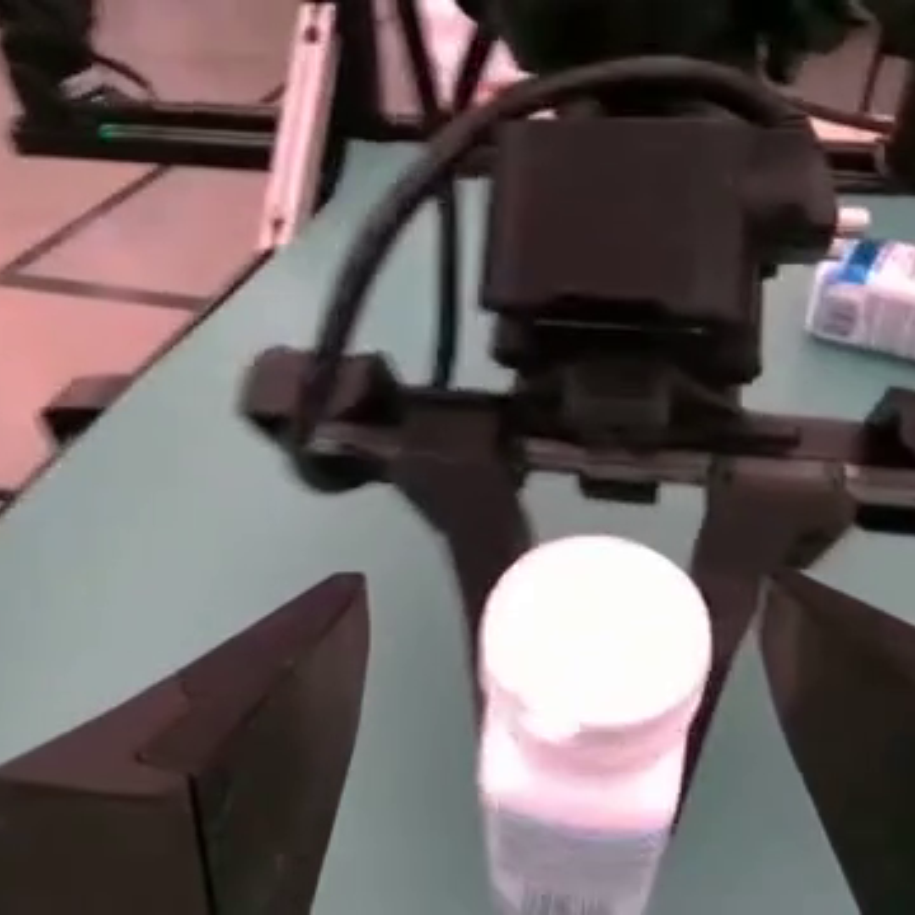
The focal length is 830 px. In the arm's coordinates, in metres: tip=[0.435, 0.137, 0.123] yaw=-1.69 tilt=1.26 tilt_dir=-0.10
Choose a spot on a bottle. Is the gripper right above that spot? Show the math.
Bottle: at (593, 674)
Where the gripper would land: (559, 716)
Error right in the image ≈ 0.006 m
Error up in the image ≈ 0.007 m
Image right, in the arm's axes = (cos(yaw), sin(yaw)) = (cos(-1.69), sin(-1.69)) = (-0.119, -0.993)
Image up, in the arm's axes = (-sin(yaw), cos(yaw)) = (0.993, -0.119)
Move = error right × image right + error up × image up = 0.006 × (-0.119, -0.993) + 0.007 × (0.993, -0.119) = (0.006, -0.007) m
Target = tip + move = (0.435, 0.137) + (0.006, -0.007) = (0.441, 0.130) m
Length of the move = √(0.006² + (-0.007)²) = 0.009 m
Lined up (within 0.02 m)? 0.009 < 0.02, so yes
